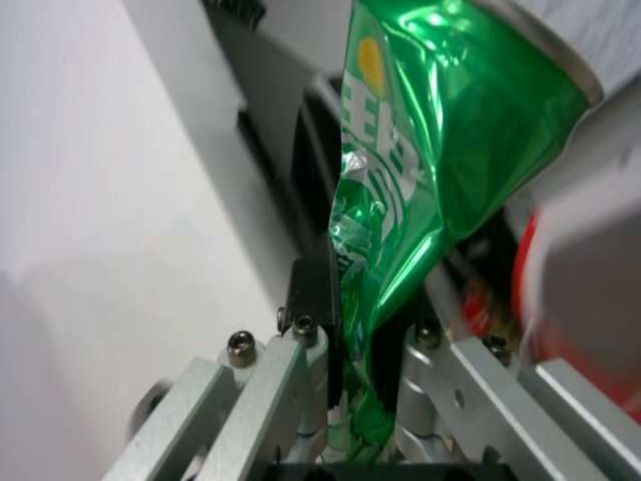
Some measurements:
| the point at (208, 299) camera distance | 85.0cm |
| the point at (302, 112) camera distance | 107.4cm |
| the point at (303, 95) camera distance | 113.0cm |
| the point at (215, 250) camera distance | 85.9cm |
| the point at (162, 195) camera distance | 84.0cm |
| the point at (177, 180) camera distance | 83.3cm |
